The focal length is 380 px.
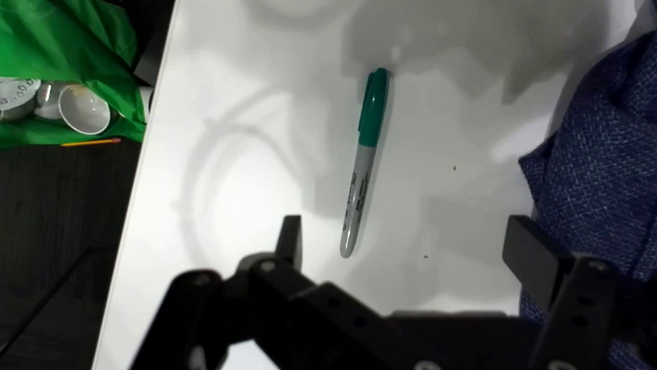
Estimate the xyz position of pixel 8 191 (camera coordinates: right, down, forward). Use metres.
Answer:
(-0.879, 0.013, 1.025)

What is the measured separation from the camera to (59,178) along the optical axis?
1025mm

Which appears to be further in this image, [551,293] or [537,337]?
[551,293]

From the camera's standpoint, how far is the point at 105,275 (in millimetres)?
1108

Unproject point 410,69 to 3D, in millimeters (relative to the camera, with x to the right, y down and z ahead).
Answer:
(53, -80, 257)

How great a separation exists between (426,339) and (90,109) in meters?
1.000

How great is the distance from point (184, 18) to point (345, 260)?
204 mm

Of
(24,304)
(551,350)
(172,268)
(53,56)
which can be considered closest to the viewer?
(551,350)

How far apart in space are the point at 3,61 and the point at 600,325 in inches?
38.06

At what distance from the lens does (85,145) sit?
100.1cm

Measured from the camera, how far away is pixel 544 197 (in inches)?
10.40

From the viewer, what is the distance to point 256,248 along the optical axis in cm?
29.2

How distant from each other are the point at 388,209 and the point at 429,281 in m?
0.073

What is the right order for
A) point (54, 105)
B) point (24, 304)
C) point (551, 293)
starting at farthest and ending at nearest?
point (24, 304) > point (54, 105) > point (551, 293)

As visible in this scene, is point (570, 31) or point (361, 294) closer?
point (570, 31)

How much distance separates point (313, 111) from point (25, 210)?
1150 mm

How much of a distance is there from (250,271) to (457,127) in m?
0.205

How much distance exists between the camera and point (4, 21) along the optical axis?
69.6 centimetres

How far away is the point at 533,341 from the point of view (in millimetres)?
86

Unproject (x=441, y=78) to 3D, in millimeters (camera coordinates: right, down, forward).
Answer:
(76, -74, 260)

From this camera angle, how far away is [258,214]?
283 millimetres

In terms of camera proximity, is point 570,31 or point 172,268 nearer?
point 570,31

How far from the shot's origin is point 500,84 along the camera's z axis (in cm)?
26.2
